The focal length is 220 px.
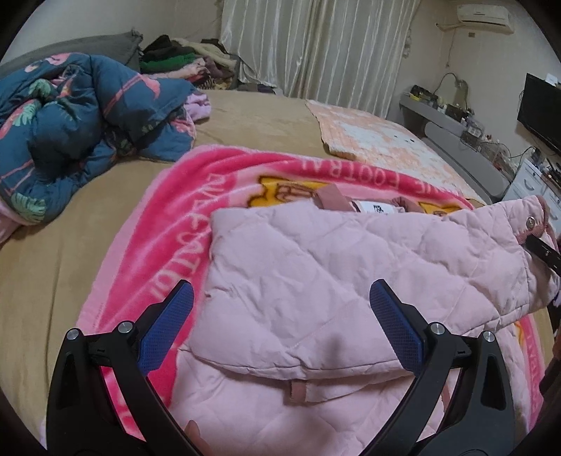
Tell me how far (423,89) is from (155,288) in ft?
10.236

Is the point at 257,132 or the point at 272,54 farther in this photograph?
the point at 272,54

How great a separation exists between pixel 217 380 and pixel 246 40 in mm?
2675

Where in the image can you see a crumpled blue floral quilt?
(70, 123)

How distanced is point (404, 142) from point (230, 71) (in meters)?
1.769

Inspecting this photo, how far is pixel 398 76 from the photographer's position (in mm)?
1912

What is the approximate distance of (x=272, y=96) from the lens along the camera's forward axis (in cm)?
123.2

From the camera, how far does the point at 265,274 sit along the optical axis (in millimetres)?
200

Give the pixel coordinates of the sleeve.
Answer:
(491, 239)

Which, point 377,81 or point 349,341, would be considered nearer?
point 349,341

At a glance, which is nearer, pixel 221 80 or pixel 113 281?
pixel 113 281

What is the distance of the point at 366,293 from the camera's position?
187 millimetres

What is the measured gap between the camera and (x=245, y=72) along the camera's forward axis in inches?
77.12

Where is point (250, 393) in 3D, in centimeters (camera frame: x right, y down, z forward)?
(-2.6, 14.9, 14.4)

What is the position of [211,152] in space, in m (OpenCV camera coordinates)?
(-0.153, -0.158, 0.450)

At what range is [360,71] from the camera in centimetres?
192.0

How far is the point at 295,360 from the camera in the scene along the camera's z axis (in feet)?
0.476

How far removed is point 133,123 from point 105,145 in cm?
10.1

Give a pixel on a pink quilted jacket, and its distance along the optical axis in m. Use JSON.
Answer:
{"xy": [316, 281], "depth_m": 0.196}

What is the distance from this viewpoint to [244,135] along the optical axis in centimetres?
65.8

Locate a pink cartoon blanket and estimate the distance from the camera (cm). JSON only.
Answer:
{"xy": [168, 225], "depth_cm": 31.4}
